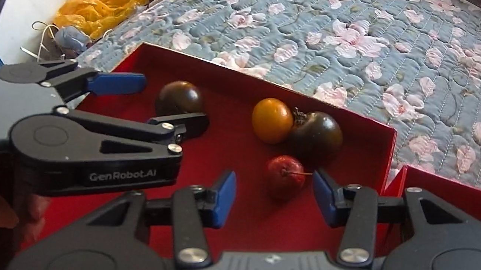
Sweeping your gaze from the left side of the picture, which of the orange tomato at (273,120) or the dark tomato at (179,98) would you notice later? The orange tomato
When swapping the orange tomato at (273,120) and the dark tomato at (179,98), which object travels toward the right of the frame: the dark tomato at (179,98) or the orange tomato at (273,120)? The dark tomato
